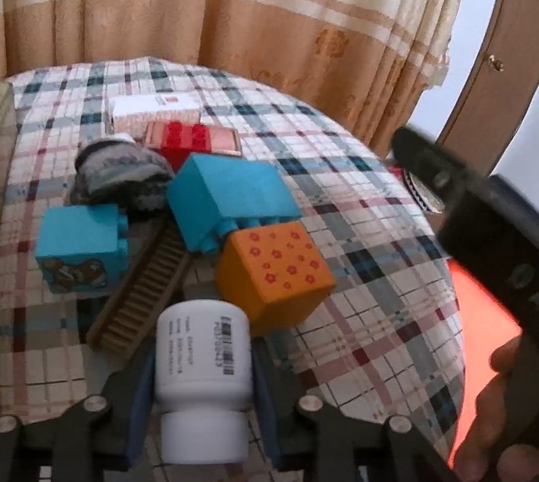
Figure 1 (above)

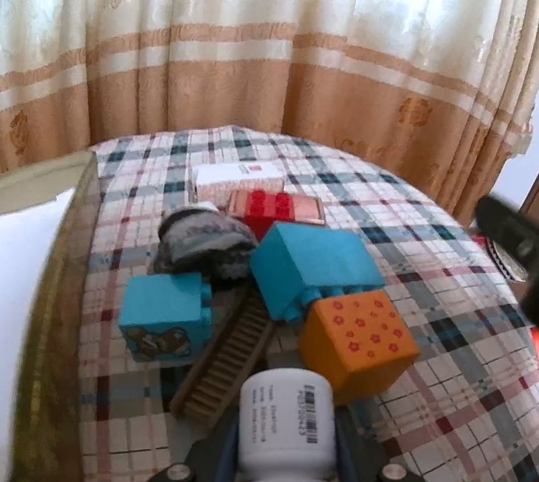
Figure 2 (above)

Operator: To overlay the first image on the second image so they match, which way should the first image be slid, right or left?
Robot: right
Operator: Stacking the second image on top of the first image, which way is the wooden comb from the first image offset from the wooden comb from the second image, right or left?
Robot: left
